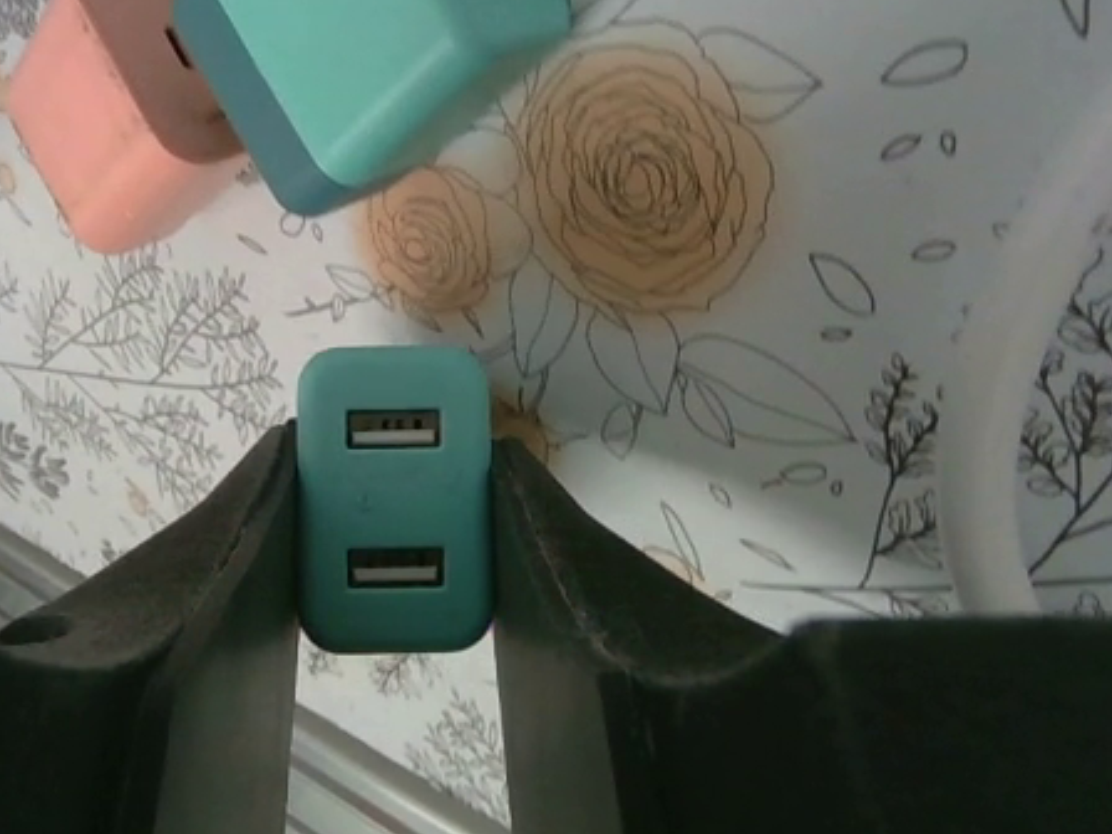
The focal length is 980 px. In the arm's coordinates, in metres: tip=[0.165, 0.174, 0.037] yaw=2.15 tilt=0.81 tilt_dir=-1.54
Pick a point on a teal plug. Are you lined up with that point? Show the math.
Teal plug: at (390, 537)
Spot straight below the gripper: (503, 389)
Gap right in the image: about 0.016 m, ignoring height (the point only appears left of the landing spot because of the viewpoint)
Gap up in the image: about 0.004 m
Image right, in the arm's axes = (cos(yaw), sin(yaw)) = (cos(2.15), sin(2.15)) = (-0.547, 0.837)
Image up, in the arm's axes = (-sin(yaw), cos(yaw)) = (-0.837, -0.547)
Move = gap right * image right + gap up * image up = 0.016 * (-0.547, 0.837) + 0.004 * (-0.837, -0.547) = (-0.012, 0.011) m
Goal = tip + move = (0.165, 0.174) + (-0.012, 0.011) = (0.153, 0.185) m
Distance to move = sqrt((-0.012)^2 + 0.011^2) = 0.016 m
Lined up (within 0.02 m)? 0.016 < 0.02, so yes
